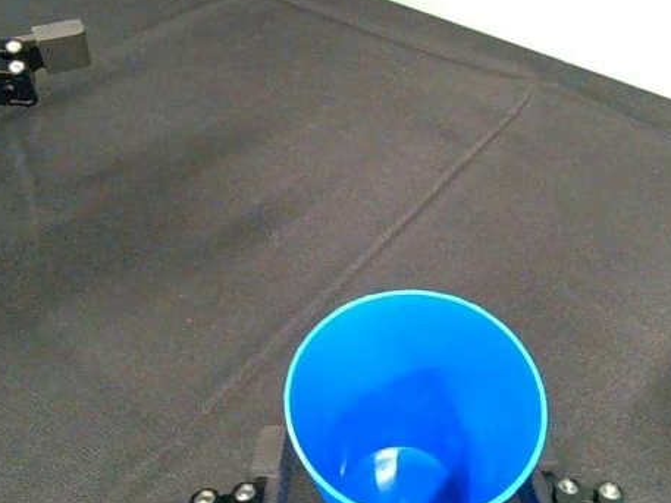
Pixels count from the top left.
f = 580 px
depth gap the spot at pixel 103,323 vs the spot at pixel 507,433: 0.103m.
the spot at pixel 62,302 compared to the spot at pixel 191,140, nearer: The spot at pixel 62,302.
the spot at pixel 499,179 camera depth: 0.317m.
